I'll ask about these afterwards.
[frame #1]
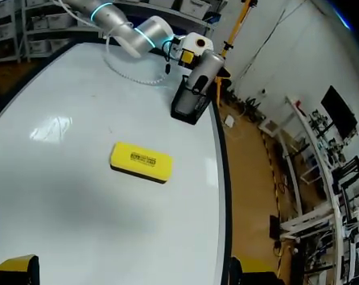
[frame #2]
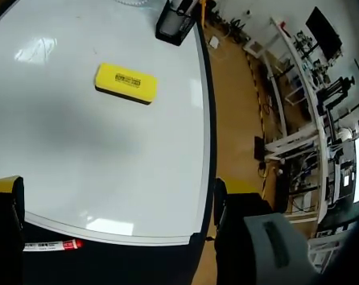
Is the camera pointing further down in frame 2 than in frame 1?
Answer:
yes
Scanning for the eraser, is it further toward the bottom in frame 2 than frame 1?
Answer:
no
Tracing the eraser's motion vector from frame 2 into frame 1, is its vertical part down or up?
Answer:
down
